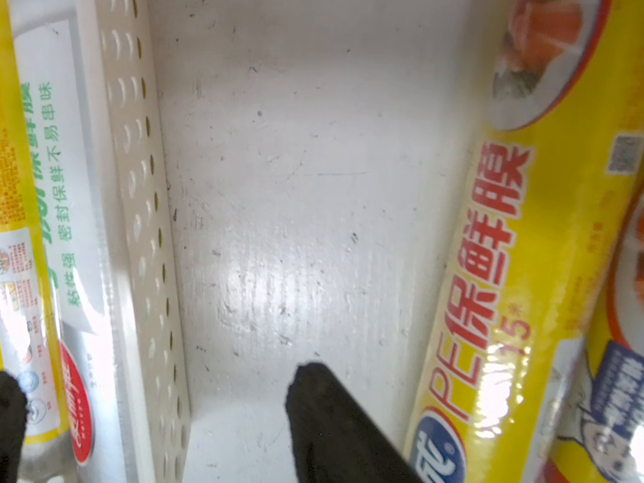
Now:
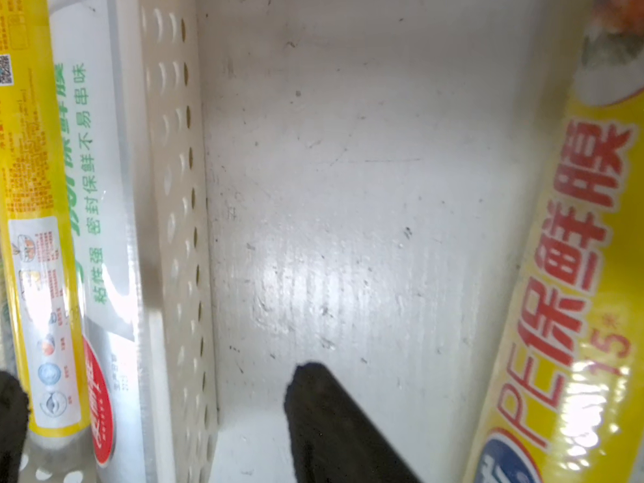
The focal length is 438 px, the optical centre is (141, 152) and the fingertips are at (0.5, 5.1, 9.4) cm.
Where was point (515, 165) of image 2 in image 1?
[441, 179]
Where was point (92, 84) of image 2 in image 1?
[57, 101]
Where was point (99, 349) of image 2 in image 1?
[75, 350]
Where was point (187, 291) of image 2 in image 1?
[155, 287]
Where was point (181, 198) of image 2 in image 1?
[144, 201]
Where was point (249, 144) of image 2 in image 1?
[215, 159]
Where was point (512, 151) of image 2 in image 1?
[439, 167]
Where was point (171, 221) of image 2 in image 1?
[137, 222]
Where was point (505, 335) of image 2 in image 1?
[435, 325]
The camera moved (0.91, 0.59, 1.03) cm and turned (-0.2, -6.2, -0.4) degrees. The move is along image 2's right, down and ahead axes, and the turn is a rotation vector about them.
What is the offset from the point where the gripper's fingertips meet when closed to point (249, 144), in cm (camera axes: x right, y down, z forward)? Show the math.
Same point in image 1: (215, 159)
Lens distortion: small
Corrected for the turn = (215, 159) rotated by (0.2, 6.2, 0.4) degrees = (265, 158)
Shift in x = 265 - 249 = 16 px
Pixels from centre = 265 - 141 = 124 px
Depth = (focal length × move right - pixels from centre × move ahead) / shift = (438 × 0.91 - 124 × 1.03) / 16 = (398.58 - 127.72) / 16 = 270.86 / 16 = 16.9 cm
Right of the camera = (x - centre x) × depth / focal length = (249 - 141) × 16.9 / 438 = 4.2 cm
Down from the camera = (y - centre y) × depth / focal length = (144 - 152) × 16.9 / 438 = -0.3 cm
Offset = (right, down, depth) - fingertips = (4.2, -0.3, 16.9) - (0.5, 5.1, 9.4) = (3.7, -5.4, 7.5) cm
Would closing now pinch that exact spot? no
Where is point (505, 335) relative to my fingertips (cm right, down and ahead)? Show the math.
Same point in image 1: (435, 325)
Lens distortion: small
Corrected for the turn = (435, 325) rotated by (0.2, 6.2, 0.4) degrees = (508, 340)
Shift in y = 340 - 335 = 5 px, too small to triangulate
Depth by eye ≈ 14.5 cm
Right of the camera ≈ 12.0 cm
Down from the camera ≈ 5.7 cm
Offset = (right, down, depth) - fingertips = (12.0, 5.7, 14.5) - (0.5, 5.1, 9.4) = (11.5, 0.6, 5.1) cm
Would closing now pinch that exact spot? no
